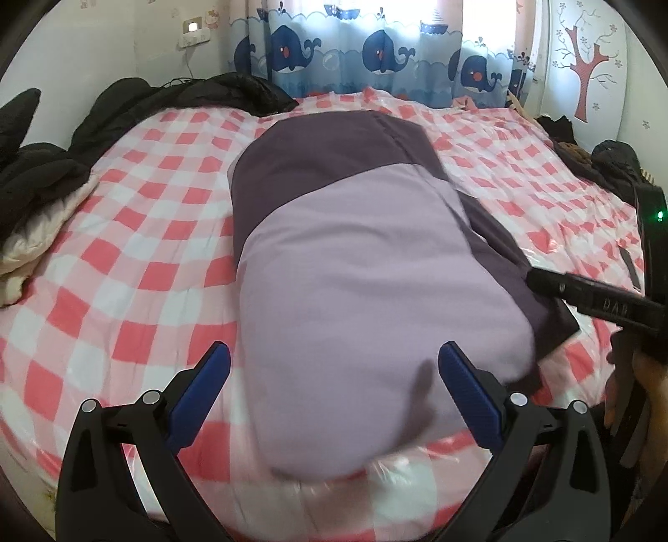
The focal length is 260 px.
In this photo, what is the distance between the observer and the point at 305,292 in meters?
0.17

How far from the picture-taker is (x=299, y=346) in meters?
0.15

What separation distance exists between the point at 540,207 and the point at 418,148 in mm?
475

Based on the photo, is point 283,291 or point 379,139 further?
point 379,139

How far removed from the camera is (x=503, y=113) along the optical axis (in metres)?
0.90

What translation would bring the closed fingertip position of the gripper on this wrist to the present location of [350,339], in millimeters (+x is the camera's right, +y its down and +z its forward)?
(11, 4, 15)

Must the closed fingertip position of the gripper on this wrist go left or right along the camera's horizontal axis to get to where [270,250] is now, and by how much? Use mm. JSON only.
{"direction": "left", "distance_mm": 46}

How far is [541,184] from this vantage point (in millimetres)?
581

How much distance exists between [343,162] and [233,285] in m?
0.20

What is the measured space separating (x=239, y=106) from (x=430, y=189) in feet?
2.94

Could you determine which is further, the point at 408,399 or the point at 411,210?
the point at 411,210

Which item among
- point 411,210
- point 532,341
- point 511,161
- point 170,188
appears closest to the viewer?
point 532,341

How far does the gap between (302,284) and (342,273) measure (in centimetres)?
2.7

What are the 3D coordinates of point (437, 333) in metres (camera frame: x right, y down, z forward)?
(0.062, 0.036, 0.139)

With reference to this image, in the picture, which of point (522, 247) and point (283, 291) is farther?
point (522, 247)

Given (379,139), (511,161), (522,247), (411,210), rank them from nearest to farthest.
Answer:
1. (411,210)
2. (379,139)
3. (522,247)
4. (511,161)

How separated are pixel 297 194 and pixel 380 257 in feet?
0.32

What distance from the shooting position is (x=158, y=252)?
351 mm

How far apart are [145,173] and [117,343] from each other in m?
0.42

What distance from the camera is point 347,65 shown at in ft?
2.83

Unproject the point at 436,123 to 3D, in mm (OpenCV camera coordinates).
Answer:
(400, -562, 797)

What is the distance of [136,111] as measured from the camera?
48.3 centimetres

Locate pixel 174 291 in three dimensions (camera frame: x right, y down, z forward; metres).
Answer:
(-0.211, 0.027, 0.303)

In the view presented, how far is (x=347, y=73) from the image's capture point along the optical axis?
0.90 m

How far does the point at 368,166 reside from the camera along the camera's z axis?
20.7cm

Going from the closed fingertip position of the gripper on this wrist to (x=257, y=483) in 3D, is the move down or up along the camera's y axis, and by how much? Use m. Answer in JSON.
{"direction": "down", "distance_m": 0.145}

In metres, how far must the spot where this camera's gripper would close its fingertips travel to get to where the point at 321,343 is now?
0.02
